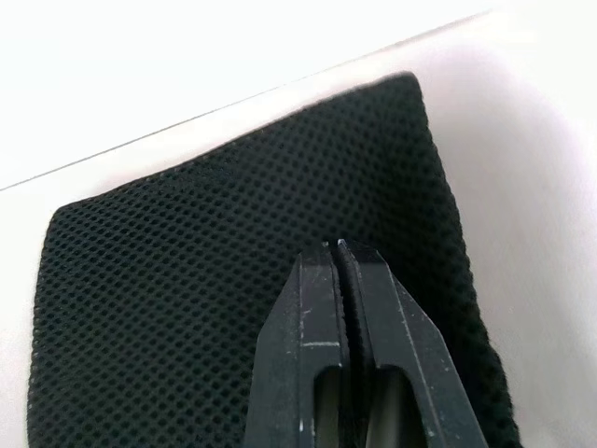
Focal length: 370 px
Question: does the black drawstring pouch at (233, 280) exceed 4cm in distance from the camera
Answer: Yep.

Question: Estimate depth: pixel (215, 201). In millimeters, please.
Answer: 115mm.

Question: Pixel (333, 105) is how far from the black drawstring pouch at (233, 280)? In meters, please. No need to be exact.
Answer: 0.06m.

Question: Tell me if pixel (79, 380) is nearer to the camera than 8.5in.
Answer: Yep.

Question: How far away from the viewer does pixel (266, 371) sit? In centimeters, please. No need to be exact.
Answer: 6cm.

